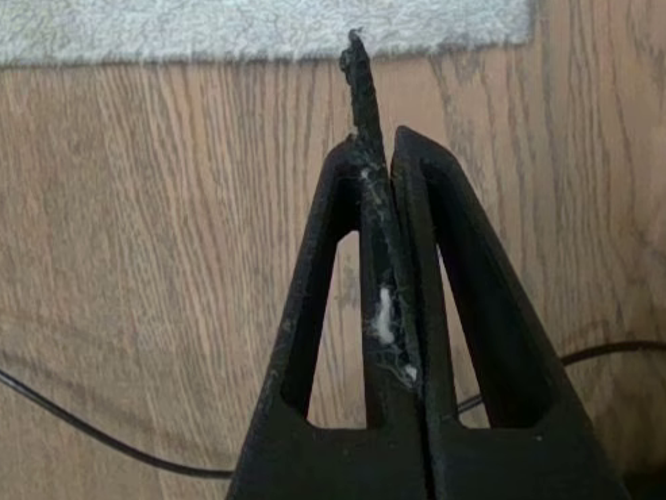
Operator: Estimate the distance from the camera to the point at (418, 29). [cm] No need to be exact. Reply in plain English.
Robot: Looks like 43 cm.
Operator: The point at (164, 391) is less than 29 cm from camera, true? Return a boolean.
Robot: false
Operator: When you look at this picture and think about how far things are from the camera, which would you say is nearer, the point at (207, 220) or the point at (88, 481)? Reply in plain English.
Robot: The point at (207, 220), by the look of it.
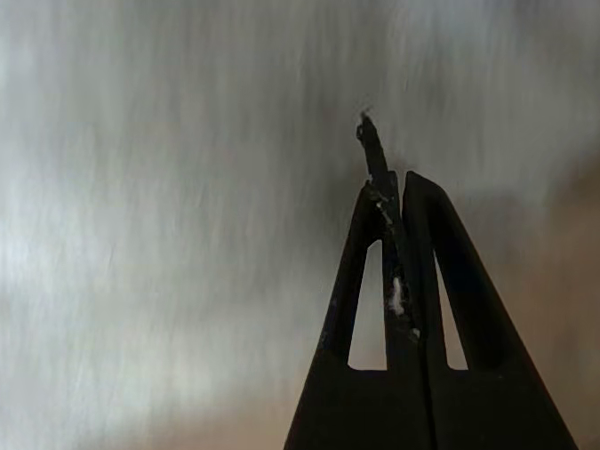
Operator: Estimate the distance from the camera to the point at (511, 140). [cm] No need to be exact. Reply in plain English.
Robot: Looks like 19 cm.
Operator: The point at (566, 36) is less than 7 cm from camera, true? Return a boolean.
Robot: false
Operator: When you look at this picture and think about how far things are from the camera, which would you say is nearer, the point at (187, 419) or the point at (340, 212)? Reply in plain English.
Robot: The point at (340, 212), by the look of it.
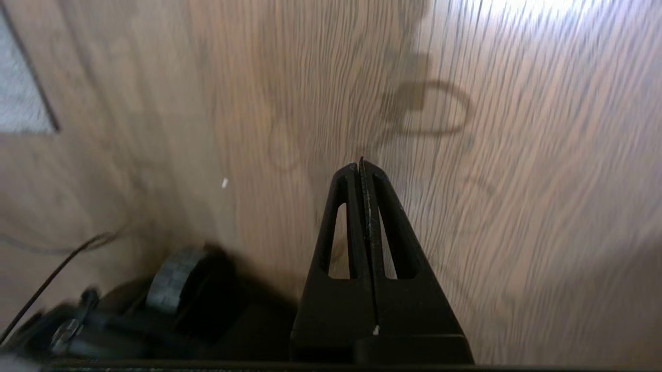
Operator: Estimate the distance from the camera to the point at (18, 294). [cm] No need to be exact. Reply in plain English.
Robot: Looks like 86 cm.
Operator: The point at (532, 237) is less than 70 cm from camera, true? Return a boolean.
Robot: true
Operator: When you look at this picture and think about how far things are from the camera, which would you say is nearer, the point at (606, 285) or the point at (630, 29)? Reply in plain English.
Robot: The point at (630, 29), by the look of it.
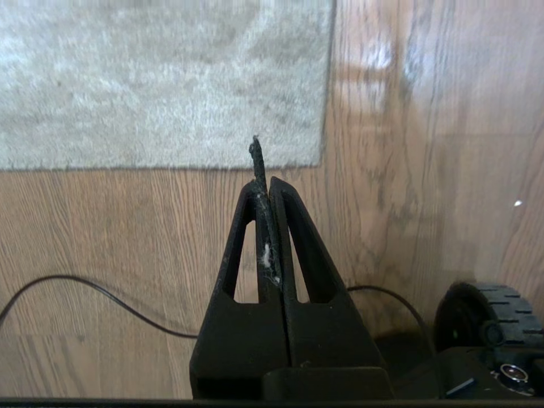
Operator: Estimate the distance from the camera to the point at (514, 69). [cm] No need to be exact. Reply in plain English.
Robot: Looks like 49 cm.
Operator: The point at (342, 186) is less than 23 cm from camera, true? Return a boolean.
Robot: false
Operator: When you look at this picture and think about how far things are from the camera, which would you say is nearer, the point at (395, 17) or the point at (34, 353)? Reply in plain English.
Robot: The point at (395, 17), by the look of it.
